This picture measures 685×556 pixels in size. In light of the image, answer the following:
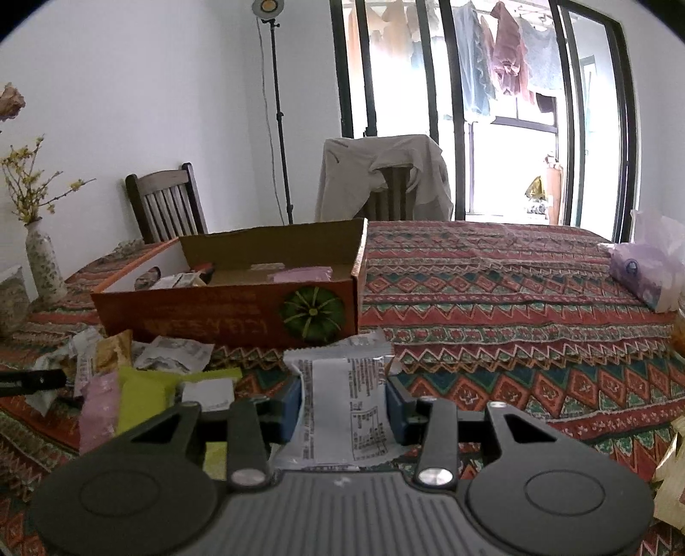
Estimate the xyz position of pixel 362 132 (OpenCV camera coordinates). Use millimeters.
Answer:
(124, -1167, 1877)

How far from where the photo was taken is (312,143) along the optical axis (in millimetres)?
1802

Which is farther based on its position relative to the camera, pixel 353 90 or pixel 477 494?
pixel 353 90

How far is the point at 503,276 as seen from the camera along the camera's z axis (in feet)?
1.350

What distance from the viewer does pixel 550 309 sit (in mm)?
322

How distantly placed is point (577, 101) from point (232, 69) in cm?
235.2

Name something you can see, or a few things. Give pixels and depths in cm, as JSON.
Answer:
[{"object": "patterned tabletop", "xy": [514, 300], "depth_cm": 35.2}, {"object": "cardboard box", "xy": [231, 312], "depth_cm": 28.8}]

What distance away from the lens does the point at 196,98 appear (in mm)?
1157

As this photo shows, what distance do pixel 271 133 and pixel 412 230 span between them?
59.75 inches

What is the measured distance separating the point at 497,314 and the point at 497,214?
362.1 centimetres

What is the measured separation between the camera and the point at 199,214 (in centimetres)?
123.1

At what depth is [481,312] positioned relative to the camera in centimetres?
33.4

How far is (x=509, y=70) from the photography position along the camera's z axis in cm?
202.1

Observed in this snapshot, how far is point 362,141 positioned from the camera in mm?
1136

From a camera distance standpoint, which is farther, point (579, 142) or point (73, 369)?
point (579, 142)

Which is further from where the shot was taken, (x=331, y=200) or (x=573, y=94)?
(x=573, y=94)

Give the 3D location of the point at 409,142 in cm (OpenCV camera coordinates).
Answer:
(25.2, -64.3, 109.2)

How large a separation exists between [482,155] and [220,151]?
284.0 cm
